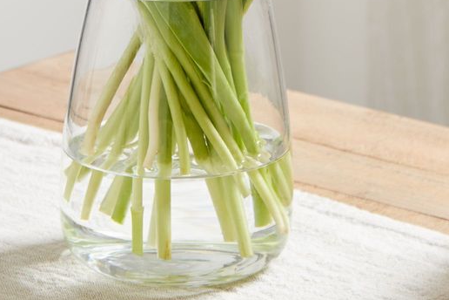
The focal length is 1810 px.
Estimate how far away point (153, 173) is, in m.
1.11
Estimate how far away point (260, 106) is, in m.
1.13
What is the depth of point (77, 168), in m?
1.14
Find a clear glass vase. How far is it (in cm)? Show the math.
Pixel: (177, 138)
Opposite edges: (174, 2), (179, 284)
Span in pixels = √((179 − 174)² + (284 − 2)²) = 282 px
Real span ≈ 17.5 cm
Distance from the camera = focal length × real span ÷ span in pixels = 1810 × 17.5 ÷ 282 = 112.3 cm
